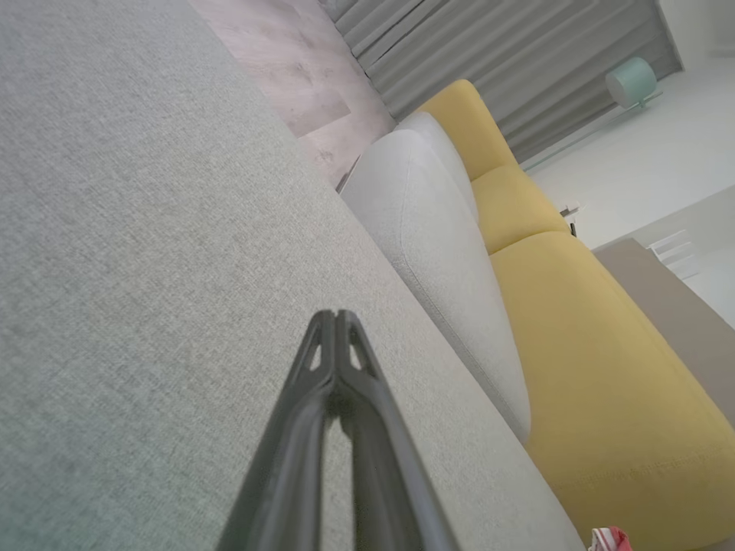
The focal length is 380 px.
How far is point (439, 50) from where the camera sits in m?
3.231

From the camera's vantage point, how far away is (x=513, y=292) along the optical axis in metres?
1.379

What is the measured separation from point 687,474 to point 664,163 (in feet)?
6.518

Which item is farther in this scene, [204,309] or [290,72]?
[290,72]

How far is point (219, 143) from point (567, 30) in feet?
12.296

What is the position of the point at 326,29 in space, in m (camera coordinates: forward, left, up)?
(2.810, 0.308, 1.837)

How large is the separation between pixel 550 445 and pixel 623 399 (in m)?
0.181

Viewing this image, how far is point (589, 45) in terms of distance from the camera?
308.8 centimetres

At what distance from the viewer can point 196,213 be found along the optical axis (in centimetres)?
18.1

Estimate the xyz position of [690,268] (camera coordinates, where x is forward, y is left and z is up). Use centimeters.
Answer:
(175.1, -143.7, 2.8)

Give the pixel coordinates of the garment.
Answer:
(608, 539)

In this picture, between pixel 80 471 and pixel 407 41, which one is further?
pixel 407 41

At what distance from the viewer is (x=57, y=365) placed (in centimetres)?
10.3

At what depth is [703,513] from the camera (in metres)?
0.707

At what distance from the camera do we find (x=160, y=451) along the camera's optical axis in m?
0.116

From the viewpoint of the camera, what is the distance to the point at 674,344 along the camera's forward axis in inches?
47.87

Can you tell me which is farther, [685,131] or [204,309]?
[685,131]

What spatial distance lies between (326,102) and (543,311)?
4.641 feet
